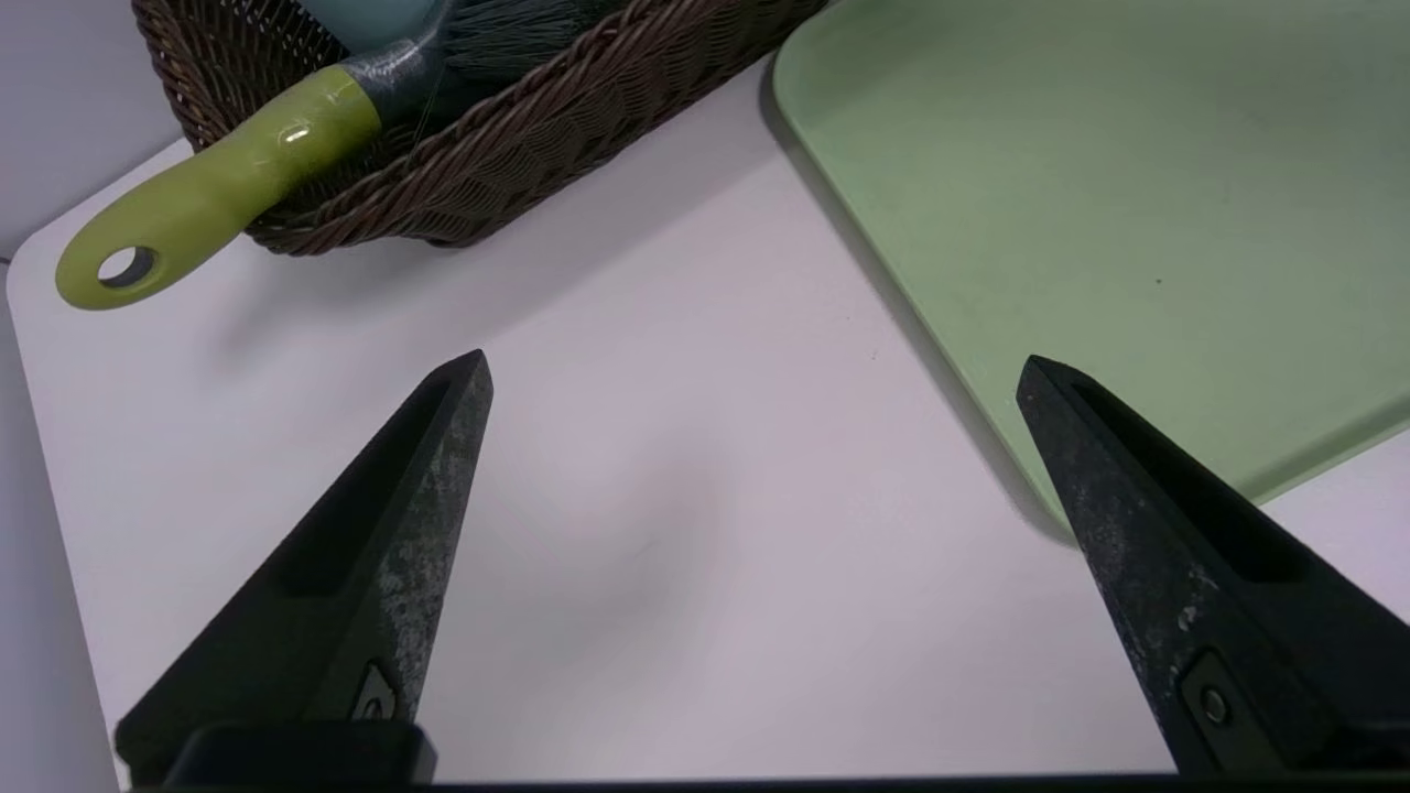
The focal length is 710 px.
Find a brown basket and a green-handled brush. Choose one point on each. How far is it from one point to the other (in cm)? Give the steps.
Brown basket: pixel (437, 188), depth ~ 24.8 cm
Green-handled brush: pixel (487, 40), depth ~ 26.2 cm
Gap across the image ~ 6.1 cm
Depth gap = 26.2 - 24.8 = 1.4 cm
Straight-line distance = sqrt(gap across the image**2 + depth gap**2) = sqrt(6.1**2 + 1.4**2) = 6.3 cm
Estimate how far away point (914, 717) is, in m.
0.267
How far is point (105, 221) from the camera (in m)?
0.219
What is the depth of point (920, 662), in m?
0.271
